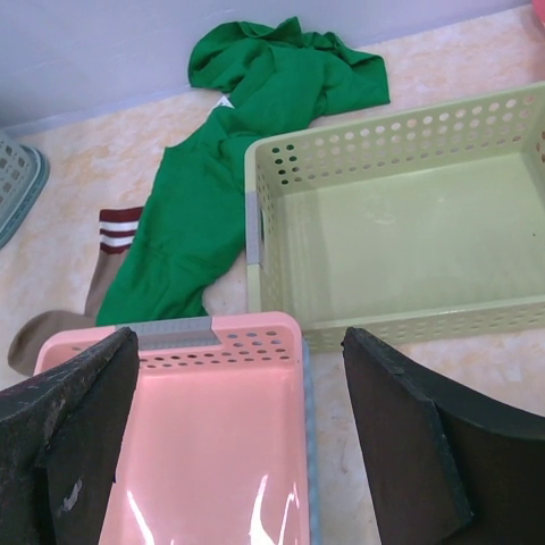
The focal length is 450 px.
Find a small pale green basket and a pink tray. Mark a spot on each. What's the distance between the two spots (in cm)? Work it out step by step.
Small pale green basket: at (434, 221), depth ~ 44.3 cm
Pink tray: at (212, 470), depth ~ 36.0 cm
Offset in the image plane ~ 30.1 cm
Depth offset = 44.3 - 36.0 = 8.3 cm
Total distance = sqrt(offset in the image plane**2 + depth offset**2) = sqrt(30.1**2 + 8.3**2) = 31.2 cm
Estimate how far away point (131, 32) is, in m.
0.584
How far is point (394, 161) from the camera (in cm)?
46.3
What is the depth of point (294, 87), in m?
0.518
